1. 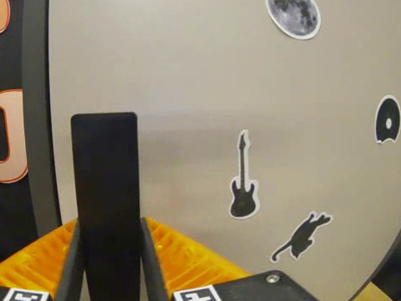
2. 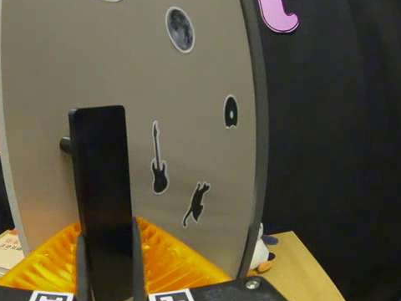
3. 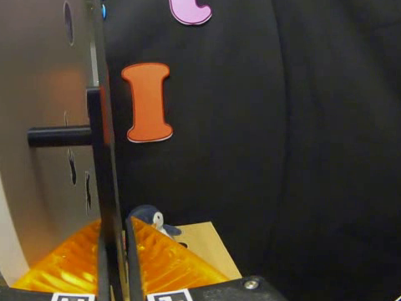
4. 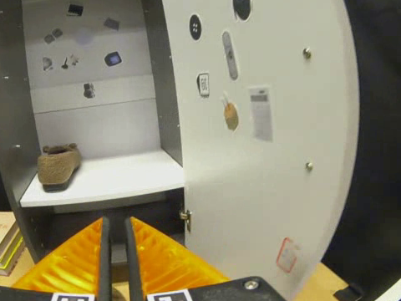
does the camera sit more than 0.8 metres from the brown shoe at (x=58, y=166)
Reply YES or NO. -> NO
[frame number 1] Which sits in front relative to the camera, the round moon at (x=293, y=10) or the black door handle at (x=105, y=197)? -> The black door handle
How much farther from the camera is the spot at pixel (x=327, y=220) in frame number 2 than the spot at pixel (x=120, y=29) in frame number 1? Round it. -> 0.84 metres
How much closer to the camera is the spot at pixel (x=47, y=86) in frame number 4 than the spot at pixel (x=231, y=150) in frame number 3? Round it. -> 0.37 metres
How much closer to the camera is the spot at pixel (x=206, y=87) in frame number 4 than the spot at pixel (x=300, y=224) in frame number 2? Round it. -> 0.63 metres
